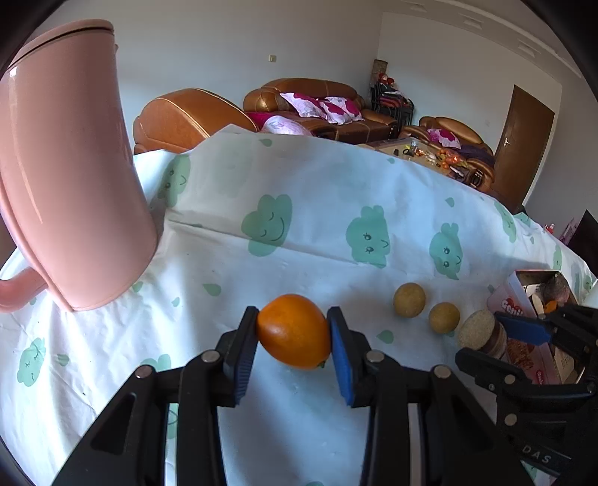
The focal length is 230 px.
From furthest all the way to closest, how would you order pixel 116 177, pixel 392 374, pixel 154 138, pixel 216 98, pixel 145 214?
pixel 154 138, pixel 216 98, pixel 145 214, pixel 116 177, pixel 392 374

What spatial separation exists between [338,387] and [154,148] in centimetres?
154.6

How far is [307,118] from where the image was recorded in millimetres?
1796

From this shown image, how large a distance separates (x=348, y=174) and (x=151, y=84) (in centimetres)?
212.5

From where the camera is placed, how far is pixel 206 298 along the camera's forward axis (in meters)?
0.15

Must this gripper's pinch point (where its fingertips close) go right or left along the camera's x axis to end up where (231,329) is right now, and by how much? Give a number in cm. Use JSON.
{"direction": "left", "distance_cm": 3.9}

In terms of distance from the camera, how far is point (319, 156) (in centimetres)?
21.9

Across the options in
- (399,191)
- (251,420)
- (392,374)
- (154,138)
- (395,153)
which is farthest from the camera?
(395,153)

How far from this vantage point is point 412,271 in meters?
0.19

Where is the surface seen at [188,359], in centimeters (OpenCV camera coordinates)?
(-6.1, 6.0, 11.4)

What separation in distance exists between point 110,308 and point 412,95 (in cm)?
464.8

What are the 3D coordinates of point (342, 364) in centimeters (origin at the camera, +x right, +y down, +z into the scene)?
(2.0, 4.2, 8.1)

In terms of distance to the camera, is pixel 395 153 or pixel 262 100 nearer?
pixel 395 153

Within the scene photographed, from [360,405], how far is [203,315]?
0.361ft

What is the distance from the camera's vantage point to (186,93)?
33.14 inches

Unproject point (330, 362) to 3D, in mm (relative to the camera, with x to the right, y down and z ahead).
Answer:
(24, 67, 131)

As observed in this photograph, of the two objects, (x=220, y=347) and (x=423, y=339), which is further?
(x=423, y=339)

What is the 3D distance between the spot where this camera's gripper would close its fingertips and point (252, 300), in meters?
0.04

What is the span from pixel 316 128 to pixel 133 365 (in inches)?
79.98

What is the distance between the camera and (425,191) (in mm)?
207

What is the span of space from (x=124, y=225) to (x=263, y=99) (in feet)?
7.66

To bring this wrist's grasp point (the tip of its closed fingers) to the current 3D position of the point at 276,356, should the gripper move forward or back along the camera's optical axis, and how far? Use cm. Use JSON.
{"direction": "back", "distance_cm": 3.0}

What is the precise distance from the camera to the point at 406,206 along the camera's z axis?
0.21 m

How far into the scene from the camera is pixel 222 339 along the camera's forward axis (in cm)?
9.1

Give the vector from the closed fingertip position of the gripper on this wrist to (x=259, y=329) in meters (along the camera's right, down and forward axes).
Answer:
(-0.015, -0.001, -0.029)

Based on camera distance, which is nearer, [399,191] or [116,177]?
[116,177]

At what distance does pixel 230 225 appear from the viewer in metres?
0.21
